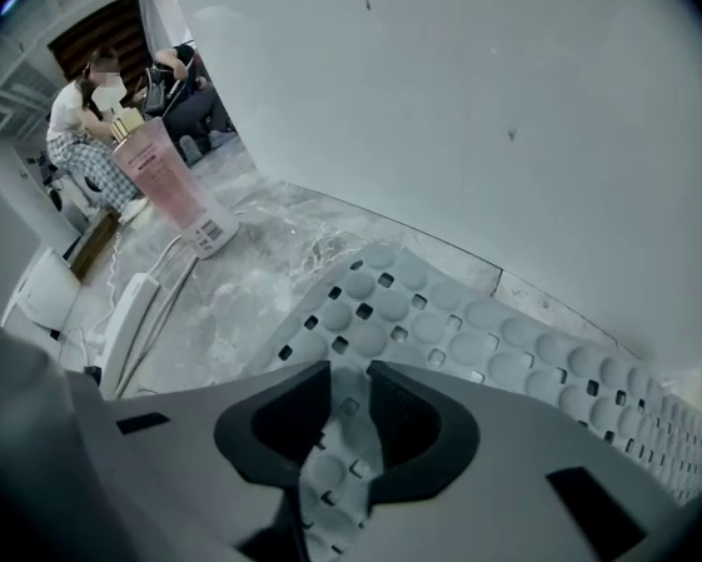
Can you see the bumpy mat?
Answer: Yes
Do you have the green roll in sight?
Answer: No
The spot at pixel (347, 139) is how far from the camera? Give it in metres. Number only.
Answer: 0.14
